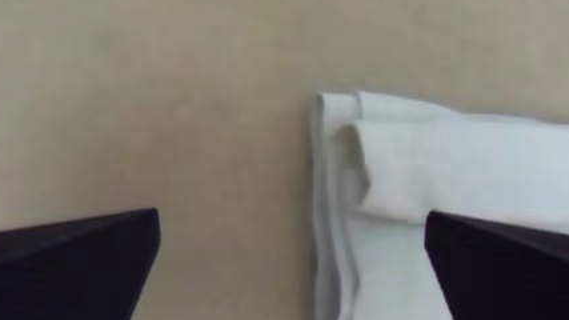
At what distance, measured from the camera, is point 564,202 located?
227 mm

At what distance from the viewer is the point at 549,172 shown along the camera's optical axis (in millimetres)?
226

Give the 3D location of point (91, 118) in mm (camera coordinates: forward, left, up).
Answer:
(159, 71, 14)

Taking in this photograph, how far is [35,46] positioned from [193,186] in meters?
0.08

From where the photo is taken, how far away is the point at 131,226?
0.307 ft

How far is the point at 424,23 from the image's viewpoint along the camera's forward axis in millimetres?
213

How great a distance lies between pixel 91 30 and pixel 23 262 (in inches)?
5.03

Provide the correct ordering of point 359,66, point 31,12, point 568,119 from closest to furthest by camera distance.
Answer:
1. point 31,12
2. point 359,66
3. point 568,119

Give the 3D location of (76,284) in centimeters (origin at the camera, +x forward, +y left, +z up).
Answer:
(7.2, 3.6, -2.2)

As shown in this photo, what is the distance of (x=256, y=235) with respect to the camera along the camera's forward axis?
0.17 metres

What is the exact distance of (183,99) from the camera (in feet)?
0.56

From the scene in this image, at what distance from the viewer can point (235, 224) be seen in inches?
6.76

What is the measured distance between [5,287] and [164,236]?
11.0 cm

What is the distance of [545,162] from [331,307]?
0.14 meters

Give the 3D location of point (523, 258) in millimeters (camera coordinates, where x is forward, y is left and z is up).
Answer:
(71, -41, -18)

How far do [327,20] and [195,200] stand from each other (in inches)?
3.79

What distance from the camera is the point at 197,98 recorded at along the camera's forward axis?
17.3 cm

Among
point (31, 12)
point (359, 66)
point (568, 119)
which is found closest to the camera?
point (31, 12)

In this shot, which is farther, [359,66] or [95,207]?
[359,66]

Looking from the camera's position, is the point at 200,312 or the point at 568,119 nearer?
the point at 200,312

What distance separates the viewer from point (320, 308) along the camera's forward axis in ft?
0.58

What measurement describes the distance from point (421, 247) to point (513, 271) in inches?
4.97
